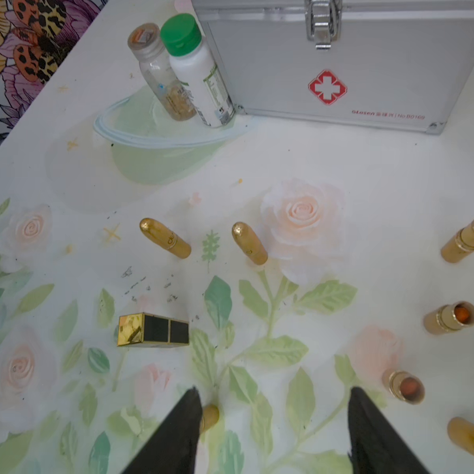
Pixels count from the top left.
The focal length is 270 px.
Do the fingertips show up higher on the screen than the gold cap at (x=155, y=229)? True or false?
False
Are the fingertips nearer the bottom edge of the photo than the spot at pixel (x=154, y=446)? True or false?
False
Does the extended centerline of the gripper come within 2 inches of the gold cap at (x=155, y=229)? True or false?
False
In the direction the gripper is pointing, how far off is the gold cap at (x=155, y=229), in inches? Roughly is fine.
Approximately 7 inches
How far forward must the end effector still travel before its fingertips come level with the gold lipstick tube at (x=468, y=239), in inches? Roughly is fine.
Approximately 5 inches
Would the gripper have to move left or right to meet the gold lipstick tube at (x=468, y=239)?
Right
